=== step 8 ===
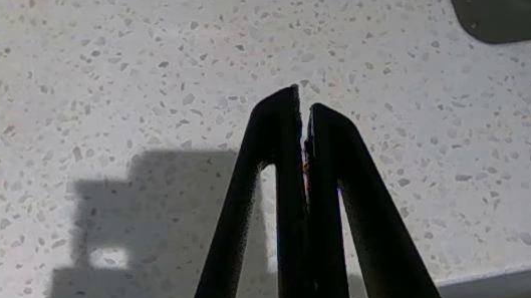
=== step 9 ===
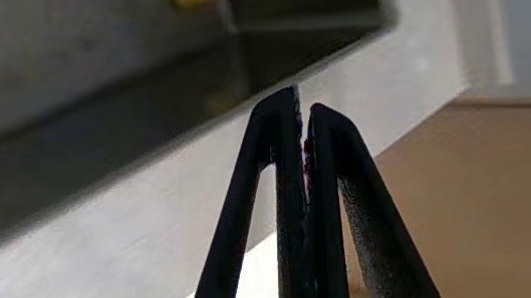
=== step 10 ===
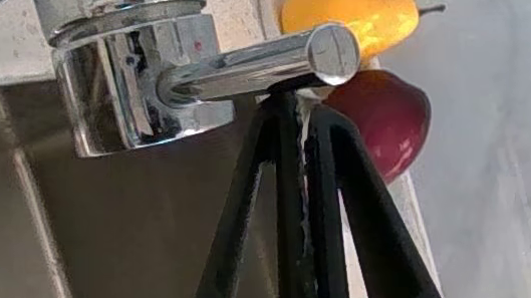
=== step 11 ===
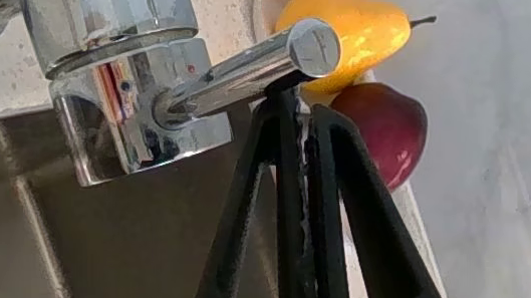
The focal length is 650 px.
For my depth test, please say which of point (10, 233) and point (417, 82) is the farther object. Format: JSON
{"value": "point (417, 82)"}
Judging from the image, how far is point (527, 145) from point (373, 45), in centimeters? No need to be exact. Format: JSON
{"value_cm": 15}
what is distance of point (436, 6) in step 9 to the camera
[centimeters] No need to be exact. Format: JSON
{"value_cm": 69}
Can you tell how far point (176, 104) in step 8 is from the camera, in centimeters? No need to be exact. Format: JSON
{"value_cm": 27}
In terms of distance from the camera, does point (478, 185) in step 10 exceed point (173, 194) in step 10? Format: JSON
{"value": true}
